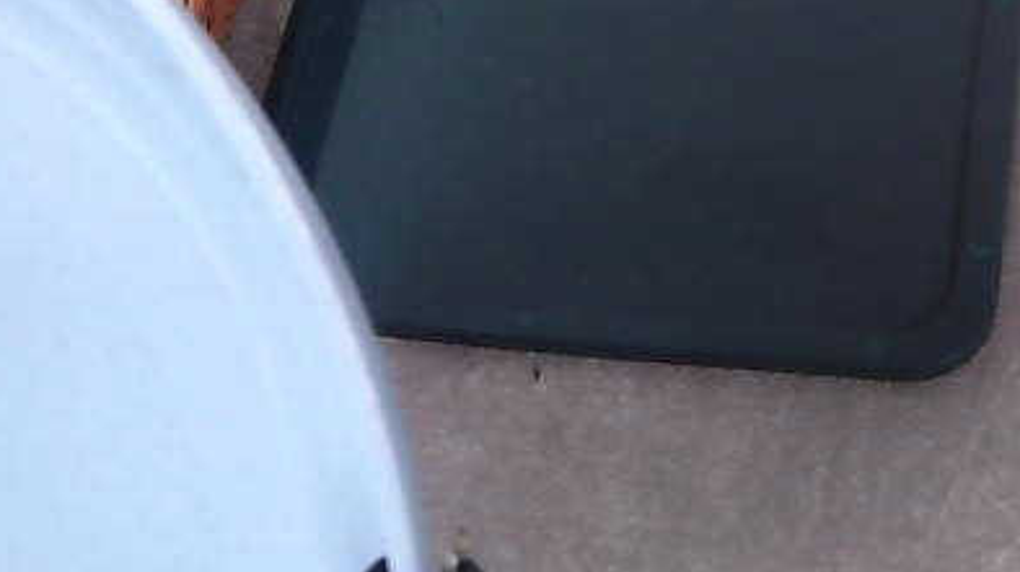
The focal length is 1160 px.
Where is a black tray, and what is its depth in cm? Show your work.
Position in the image: (708, 146)
Edges: (270, 92), (1009, 149)
Size in pixels = √((1009 - 270)² + (149 - 92)²) = 741 px
True size ≈ 26.9 cm
Distance = focal length · true size / size in pixels = 1160 · 26.9 / 741 = 42.1 cm
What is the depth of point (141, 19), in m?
0.12
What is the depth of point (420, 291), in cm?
41.5
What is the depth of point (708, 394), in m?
0.36
